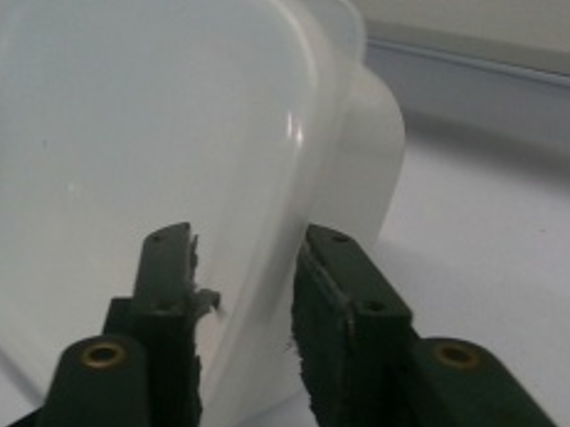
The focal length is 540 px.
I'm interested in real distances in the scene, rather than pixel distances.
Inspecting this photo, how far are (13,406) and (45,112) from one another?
0.114 meters

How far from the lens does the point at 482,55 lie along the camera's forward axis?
0.725 ft

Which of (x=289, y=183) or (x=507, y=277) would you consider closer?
(x=289, y=183)

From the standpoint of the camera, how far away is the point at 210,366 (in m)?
0.099

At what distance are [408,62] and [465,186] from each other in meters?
0.069

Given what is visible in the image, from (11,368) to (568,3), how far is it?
251 mm

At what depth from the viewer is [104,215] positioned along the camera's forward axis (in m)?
0.132

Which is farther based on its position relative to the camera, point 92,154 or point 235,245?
point 92,154

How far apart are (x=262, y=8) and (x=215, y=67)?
0.044 ft

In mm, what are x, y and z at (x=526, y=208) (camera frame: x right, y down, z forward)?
(78, -1, 192)

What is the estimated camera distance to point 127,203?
12.6 cm

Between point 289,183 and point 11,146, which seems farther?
point 11,146

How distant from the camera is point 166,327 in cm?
7.0

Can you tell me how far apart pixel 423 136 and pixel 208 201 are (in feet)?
0.439

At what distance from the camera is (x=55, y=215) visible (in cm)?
14.6

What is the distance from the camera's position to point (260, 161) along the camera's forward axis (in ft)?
0.323

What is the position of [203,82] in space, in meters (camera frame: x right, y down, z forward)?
(-0.016, -0.026, 0.106)

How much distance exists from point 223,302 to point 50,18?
101 millimetres

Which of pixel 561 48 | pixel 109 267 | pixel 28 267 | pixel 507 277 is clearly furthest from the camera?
pixel 561 48

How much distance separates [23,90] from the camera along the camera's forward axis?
0.153 metres

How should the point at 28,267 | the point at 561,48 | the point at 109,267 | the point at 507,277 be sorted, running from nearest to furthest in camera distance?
the point at 109,267 < the point at 28,267 < the point at 507,277 < the point at 561,48

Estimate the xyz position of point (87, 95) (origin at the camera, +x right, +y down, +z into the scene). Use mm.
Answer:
(-52, -31, 136)

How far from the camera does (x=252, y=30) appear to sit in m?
0.099
